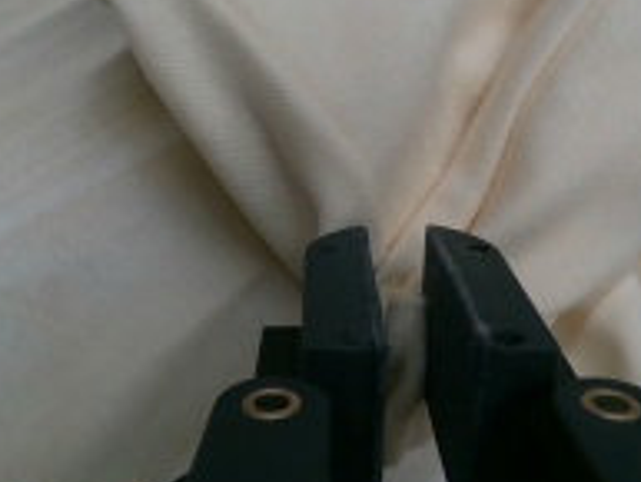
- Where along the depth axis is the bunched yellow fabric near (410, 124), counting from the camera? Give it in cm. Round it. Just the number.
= 12
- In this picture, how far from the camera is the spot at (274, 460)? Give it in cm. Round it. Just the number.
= 6
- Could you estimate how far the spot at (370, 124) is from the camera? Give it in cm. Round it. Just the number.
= 11
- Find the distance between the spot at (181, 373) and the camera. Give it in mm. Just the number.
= 115
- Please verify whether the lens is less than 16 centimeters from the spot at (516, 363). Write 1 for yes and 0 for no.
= 1
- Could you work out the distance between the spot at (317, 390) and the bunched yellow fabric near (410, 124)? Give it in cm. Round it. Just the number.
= 6
